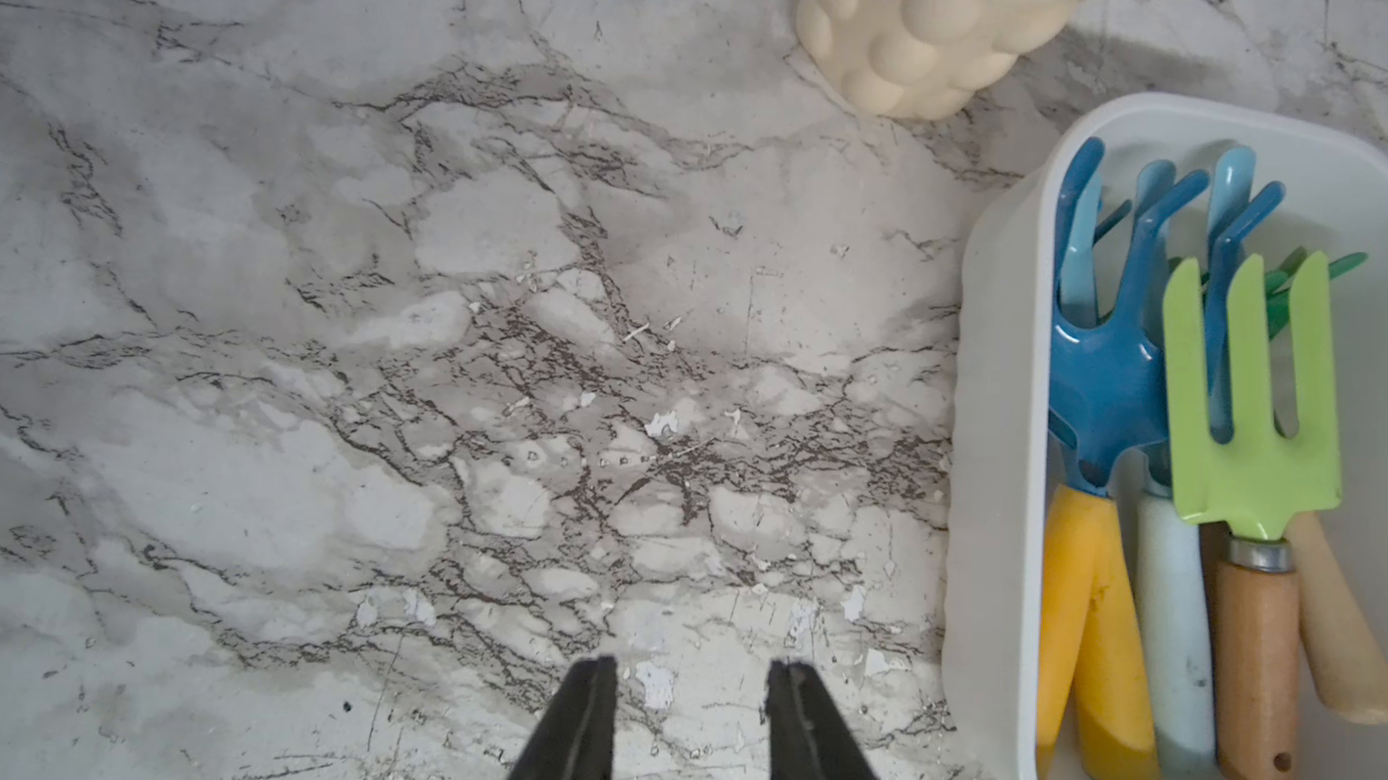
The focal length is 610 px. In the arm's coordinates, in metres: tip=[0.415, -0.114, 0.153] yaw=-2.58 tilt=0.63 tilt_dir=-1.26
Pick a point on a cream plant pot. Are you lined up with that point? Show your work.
Cream plant pot: at (913, 29)
Spot straight below the gripper: (623, 542)
Offset right in the picture ≈ 0.089 m
Offset up in the picture ≈ 0.160 m
Picture right, in the arm's axes = (cos(yaw), sin(yaw)) = (cos(-2.58), sin(-2.58)) = (-0.846, -0.533)
Picture up, in the arm's axes = (-sin(yaw), cos(yaw)) = (0.533, -0.846)
Move = offset right × picture right + offset up × picture up = 0.089 × (-0.846, -0.533) + 0.160 × (0.533, -0.846) = (0.010, -0.183) m
New position = tip + move = (0.415, -0.114) + (0.010, -0.183) = (0.425, -0.297) m
Length of the move = √(0.010² + (-0.183)²) = 0.183 m
Lined up (within 0.02 m)? 0.183 ≥ 0.02, so no
